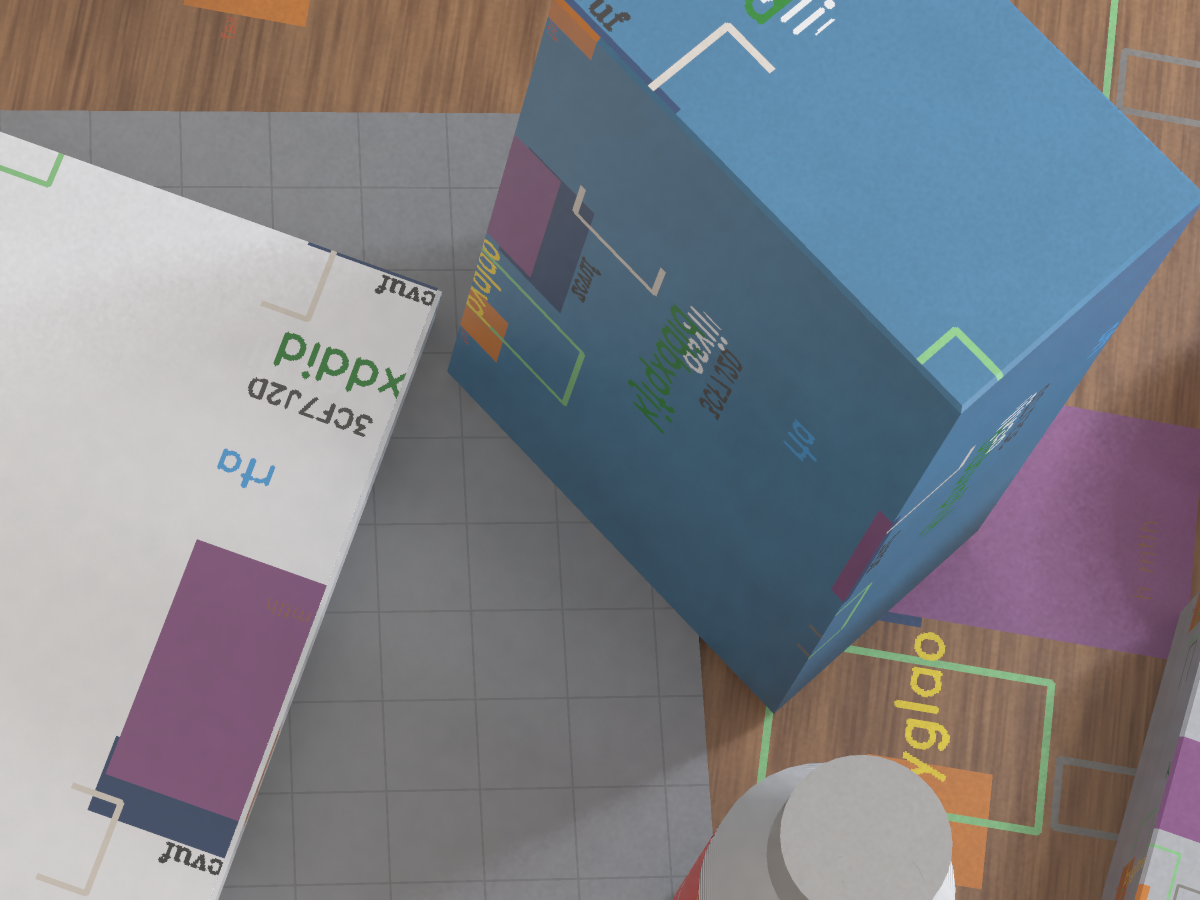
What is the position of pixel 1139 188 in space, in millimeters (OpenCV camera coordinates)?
(89, -43, 661)

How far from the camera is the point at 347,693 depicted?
2.584ft

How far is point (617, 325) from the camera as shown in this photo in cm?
72.9

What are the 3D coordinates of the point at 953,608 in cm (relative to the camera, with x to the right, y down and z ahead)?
(7.2, 3.2, 81.4)

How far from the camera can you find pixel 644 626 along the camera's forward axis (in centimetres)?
80.1

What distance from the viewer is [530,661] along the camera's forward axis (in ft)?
2.61

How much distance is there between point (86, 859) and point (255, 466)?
8.5 centimetres

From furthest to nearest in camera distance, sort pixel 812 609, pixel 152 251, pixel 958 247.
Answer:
pixel 152 251, pixel 812 609, pixel 958 247

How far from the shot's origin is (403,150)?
83.0cm

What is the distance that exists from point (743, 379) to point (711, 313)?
0.59 inches

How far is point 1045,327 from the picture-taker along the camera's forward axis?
2.131 ft

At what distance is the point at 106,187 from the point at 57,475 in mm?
62

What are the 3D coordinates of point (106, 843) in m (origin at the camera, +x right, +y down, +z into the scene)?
(-0.093, 0.074, 0.755)

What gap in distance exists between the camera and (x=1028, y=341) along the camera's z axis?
648 millimetres

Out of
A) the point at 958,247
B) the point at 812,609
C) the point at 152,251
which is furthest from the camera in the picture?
the point at 152,251

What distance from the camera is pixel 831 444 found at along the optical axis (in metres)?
0.69

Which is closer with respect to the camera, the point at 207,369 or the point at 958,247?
the point at 958,247

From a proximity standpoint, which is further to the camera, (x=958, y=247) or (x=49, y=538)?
(x=49, y=538)

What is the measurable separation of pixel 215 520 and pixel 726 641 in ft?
0.34

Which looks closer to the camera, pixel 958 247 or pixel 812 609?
pixel 958 247

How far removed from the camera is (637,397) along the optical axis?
0.74m

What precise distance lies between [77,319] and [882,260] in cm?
20.5

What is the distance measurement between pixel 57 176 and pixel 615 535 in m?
0.13
